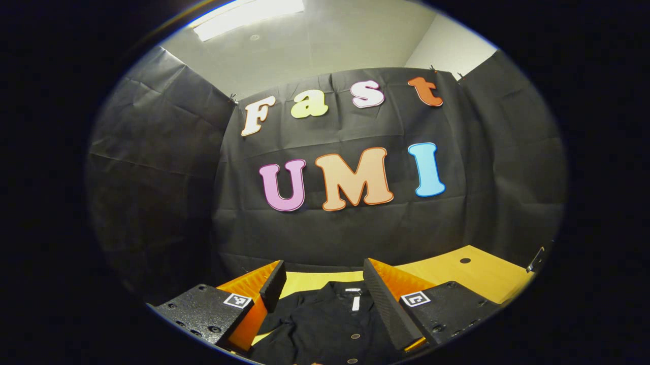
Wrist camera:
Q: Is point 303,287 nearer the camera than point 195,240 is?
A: yes
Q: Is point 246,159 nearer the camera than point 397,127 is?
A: no
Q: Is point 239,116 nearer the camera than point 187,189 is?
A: no
